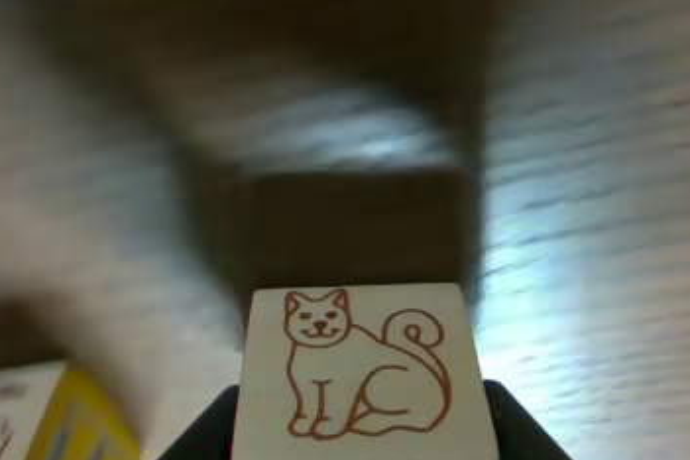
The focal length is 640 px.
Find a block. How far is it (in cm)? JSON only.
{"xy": [366, 459], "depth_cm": 7.7}
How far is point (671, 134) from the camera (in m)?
0.080
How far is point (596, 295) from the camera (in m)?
0.097
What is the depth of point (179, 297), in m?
0.097
